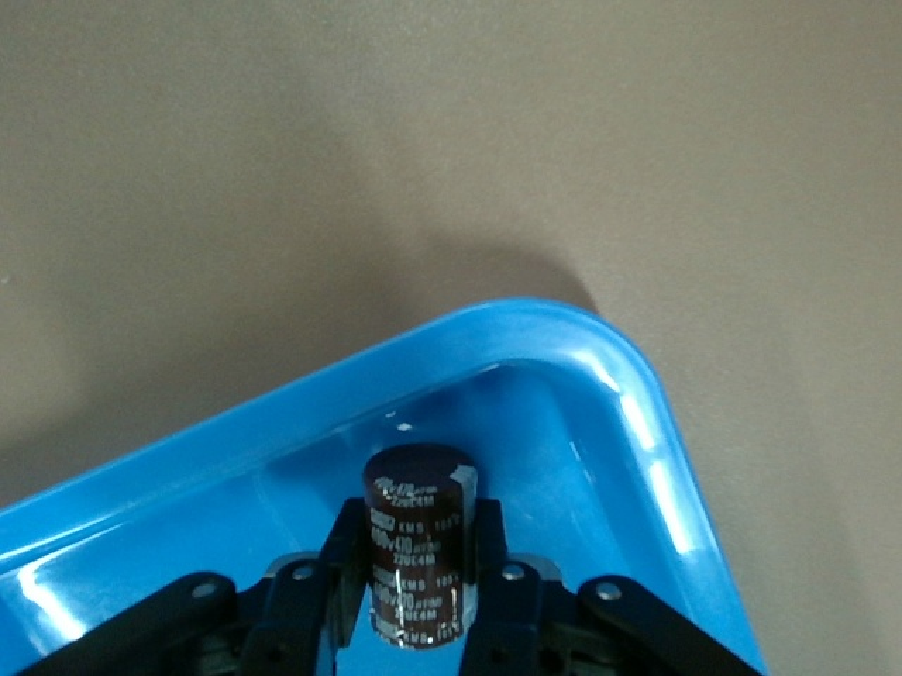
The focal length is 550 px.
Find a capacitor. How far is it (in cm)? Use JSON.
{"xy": [416, 547], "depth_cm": 13.3}
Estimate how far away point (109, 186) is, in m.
0.144
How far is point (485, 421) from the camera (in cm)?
15.7
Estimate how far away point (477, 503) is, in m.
0.159
